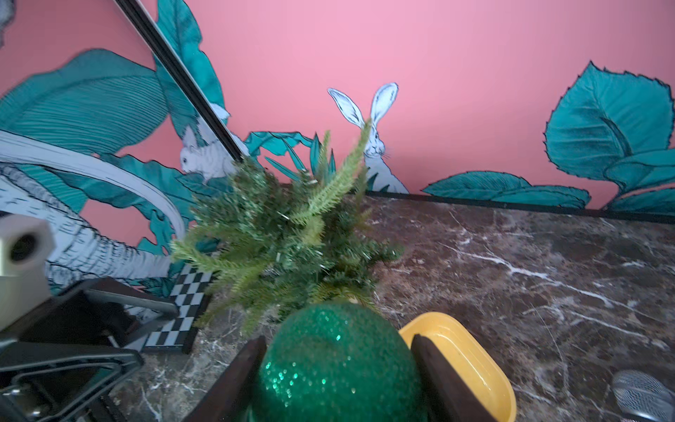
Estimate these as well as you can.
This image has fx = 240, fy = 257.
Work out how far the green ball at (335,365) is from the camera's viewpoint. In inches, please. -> Roughly 2.6 in.
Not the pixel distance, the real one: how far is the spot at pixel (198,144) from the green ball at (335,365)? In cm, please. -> Around 88.9 cm, point to point.
